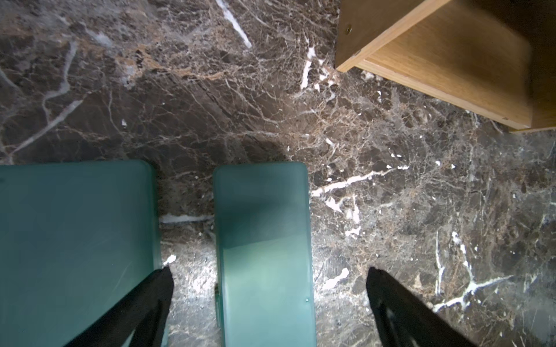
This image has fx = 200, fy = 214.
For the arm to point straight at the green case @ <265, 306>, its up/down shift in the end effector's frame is 5 cm down.
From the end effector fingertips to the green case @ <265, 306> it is 5 cm.
